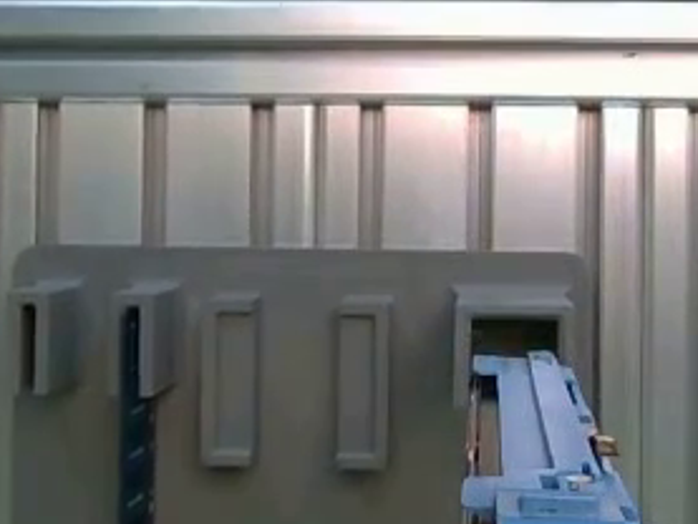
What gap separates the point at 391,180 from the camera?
362 mm

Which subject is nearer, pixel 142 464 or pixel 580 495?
pixel 580 495

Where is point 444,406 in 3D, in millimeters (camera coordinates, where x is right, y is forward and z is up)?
(35, 356, -51)

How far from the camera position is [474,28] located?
35.2cm

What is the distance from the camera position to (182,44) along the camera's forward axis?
368 mm

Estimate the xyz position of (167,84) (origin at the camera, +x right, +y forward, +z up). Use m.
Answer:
(-0.065, 0.370, 0.065)

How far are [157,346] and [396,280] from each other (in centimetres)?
8.4

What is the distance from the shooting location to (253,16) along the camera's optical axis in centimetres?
36.2

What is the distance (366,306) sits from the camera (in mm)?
350

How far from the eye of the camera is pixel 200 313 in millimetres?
362

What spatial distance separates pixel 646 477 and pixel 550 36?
0.161m

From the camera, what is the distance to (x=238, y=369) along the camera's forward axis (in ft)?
1.178

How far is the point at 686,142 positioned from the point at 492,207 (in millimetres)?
74

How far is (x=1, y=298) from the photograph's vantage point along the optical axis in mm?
384

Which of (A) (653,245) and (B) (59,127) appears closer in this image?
(A) (653,245)

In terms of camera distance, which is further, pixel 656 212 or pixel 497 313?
pixel 656 212

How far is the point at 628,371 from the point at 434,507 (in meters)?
0.084

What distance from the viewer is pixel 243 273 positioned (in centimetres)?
36.3

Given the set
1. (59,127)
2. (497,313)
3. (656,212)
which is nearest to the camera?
(497,313)

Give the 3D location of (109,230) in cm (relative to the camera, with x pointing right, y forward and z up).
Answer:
(-8.6, 37.7, 1.2)

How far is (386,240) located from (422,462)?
0.260 feet

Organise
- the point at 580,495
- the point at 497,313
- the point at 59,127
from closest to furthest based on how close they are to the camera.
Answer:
the point at 580,495 < the point at 497,313 < the point at 59,127

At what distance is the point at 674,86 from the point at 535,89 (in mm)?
50
